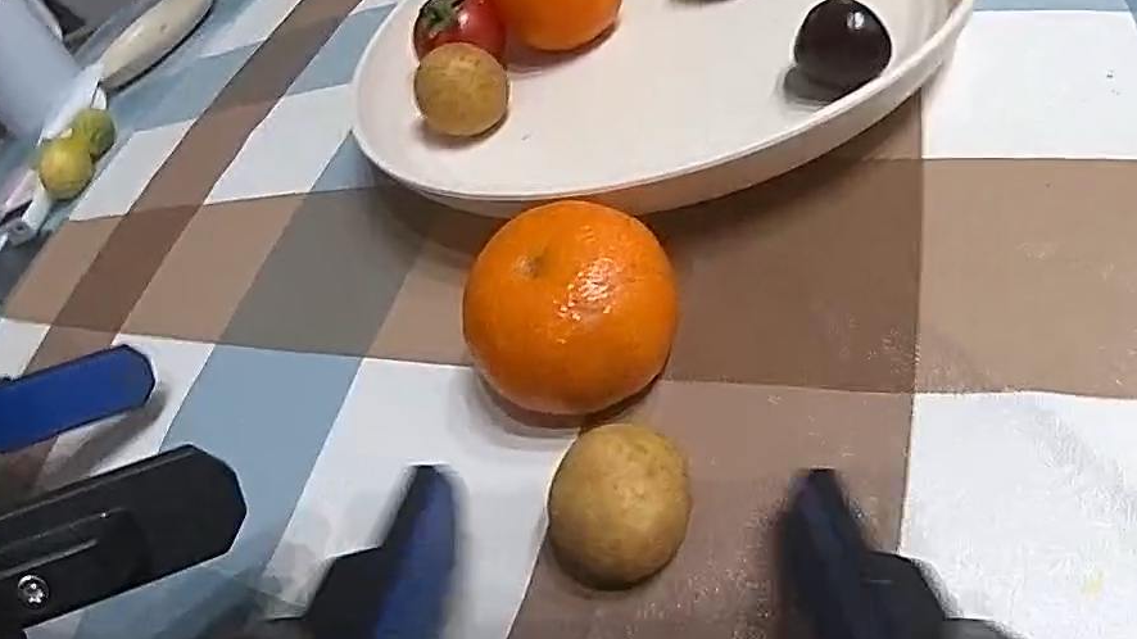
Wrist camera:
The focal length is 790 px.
For grasp planning: is the width of the small brown longan less than 5 centimetres?

yep

Relative to where the small brown longan is in the frame, is the loose orange @ (571, 306) up or down?

up

